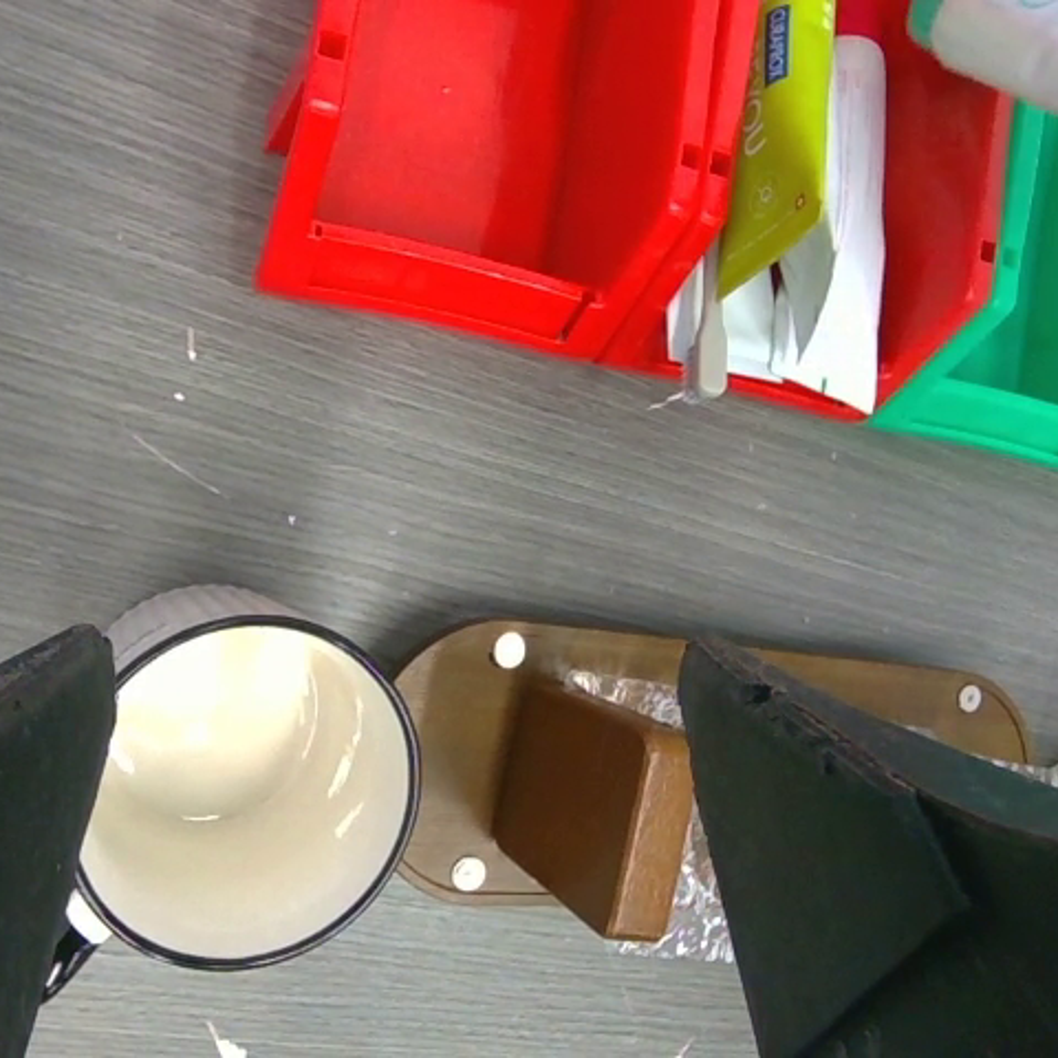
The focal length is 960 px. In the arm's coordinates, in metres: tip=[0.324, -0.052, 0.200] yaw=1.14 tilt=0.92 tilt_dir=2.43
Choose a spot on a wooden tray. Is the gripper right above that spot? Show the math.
Wooden tray: at (459, 688)
Spot straight below the gripper: (274, 607)
Offset right in the picture ≈ 0.078 m
Offset up in the picture ≈ -0.035 m
Picture right, in the arm's axes = (cos(yaw), sin(yaw)) = (cos(1.14), sin(1.14)) = (0.418, 0.909)
Picture up, in the arm's axes = (-sin(yaw), cos(yaw)) = (-0.909, 0.418)
Move = offset right × picture right + offset up × picture up = 0.078 × (0.418, 0.909) + (-0.035) × (-0.909, 0.418) = (0.064, 0.056) m
Goal = tip + move = (0.324, -0.052) + (0.064, 0.056) = (0.388, 0.004) m
Length of the move = √(0.064² + 0.056²) = 0.085 m
Lined up (within 0.02 m)? 0.085 ≥ 0.02, so no
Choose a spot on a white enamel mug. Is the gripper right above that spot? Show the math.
White enamel mug: at (256, 783)
Spot straight below the gripper: (274, 607)
Offset right in the picture ≈ 0.010 m
Offset up in the picture ≈ -0.063 m
Picture right, in the arm's axes = (cos(yaw), sin(yaw)) = (cos(1.14), sin(1.14)) = (0.418, 0.909)
Picture up, in the arm's axes = (-sin(yaw), cos(yaw)) = (-0.909, 0.418)
Move = offset right × picture right + offset up × picture up = 0.010 × (0.418, 0.909) + (-0.063) × (-0.909, 0.418) = (0.061, -0.017) m
Goal = tip + move = (0.324, -0.052) + (0.061, -0.017) = (0.385, -0.069) m
Length of the move = √(0.061² + (-0.017)²) = 0.063 m
Lined up (within 0.02 m)? 0.063 ≥ 0.02, so no
